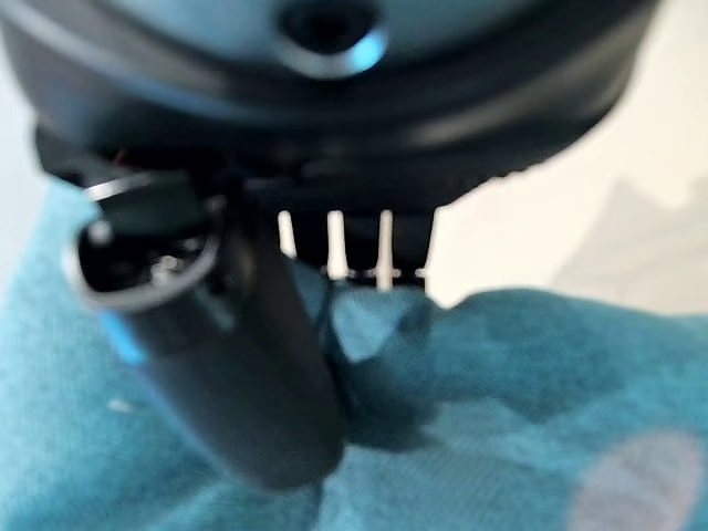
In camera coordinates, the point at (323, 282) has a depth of 4.7 inches.
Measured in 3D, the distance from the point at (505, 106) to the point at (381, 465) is 3.9 inches.
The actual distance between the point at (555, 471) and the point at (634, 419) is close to 1.0 inches.
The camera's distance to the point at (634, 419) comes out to 3.5 inches.
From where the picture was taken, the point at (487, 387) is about 3.9 inches away.
